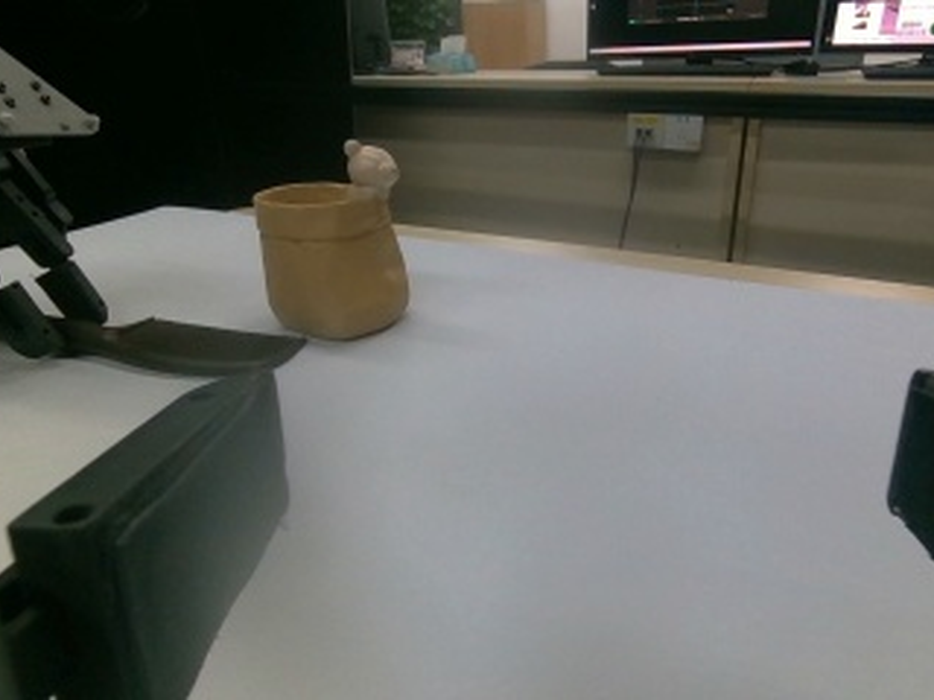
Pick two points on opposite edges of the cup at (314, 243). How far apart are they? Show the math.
Physical size ≈ 7.2 cm
Edges: (265, 249), (395, 235)
Apparent size = √((395 - 265)² + (249 - 235)²) = 131 px
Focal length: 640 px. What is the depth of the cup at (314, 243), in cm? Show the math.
Distance from the camera = focal length × physical size / apparent size = 640 × 7.2 / 131 = 35.2 cm
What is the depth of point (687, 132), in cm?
140.9
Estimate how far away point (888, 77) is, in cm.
130.4
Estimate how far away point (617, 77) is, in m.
1.44
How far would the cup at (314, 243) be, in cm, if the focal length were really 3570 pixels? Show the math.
Distance from the camera = focal length × physical size / apparent size = 3570 × 7.2 / 131 = 196.2 cm
